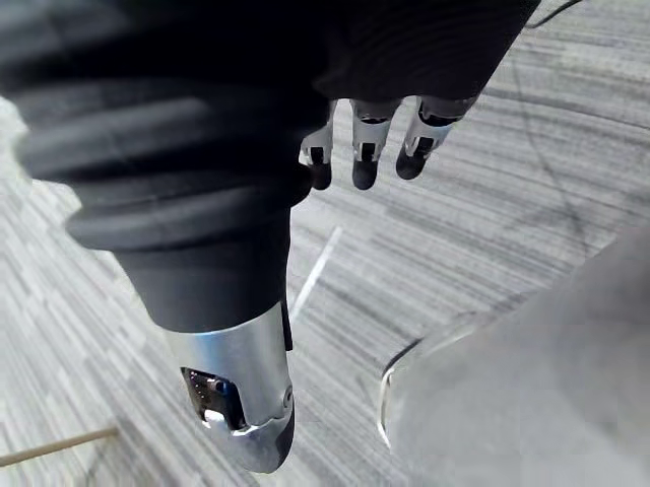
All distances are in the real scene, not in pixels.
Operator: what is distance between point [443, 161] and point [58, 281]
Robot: Estimated: 1.310 meters.
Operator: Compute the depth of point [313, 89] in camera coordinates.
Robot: It's 0.057 meters away.
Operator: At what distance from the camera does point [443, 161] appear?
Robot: I'd estimate 0.563 meters.
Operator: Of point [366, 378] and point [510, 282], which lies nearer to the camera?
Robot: Point [510, 282] is in front.
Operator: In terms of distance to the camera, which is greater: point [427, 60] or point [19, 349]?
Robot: Point [19, 349] is further.
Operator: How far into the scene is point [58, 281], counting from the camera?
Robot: About 1.117 meters from the camera.
